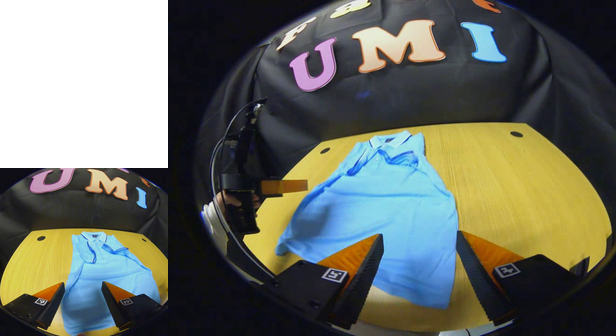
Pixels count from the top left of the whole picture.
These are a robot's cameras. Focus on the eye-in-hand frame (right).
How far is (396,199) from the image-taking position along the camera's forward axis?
0.30m

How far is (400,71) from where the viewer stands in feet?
1.61

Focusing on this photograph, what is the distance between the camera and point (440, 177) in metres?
0.31

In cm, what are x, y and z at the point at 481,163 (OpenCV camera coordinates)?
(21.6, -1.4, 31.8)

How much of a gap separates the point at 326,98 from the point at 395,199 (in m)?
0.64

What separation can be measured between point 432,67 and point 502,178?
531 mm

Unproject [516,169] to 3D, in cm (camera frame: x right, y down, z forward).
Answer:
(28.9, 0.2, 26.3)

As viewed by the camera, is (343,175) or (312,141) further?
(312,141)

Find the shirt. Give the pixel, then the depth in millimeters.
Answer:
(380,201), 307 millimeters

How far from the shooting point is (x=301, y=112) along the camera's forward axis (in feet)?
2.20

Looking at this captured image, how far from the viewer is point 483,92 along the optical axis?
464 mm

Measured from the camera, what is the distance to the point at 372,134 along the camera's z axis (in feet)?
2.22

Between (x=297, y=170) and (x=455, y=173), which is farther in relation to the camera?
(x=297, y=170)

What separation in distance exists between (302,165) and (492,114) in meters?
0.89

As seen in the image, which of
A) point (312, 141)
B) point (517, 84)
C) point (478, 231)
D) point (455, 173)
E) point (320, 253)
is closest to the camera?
point (478, 231)

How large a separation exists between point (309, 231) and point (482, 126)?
26.79 inches

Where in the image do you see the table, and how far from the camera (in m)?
[529, 196], 0.193 m

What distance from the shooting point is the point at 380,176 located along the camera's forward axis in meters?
0.38

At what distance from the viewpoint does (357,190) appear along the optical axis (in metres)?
0.35
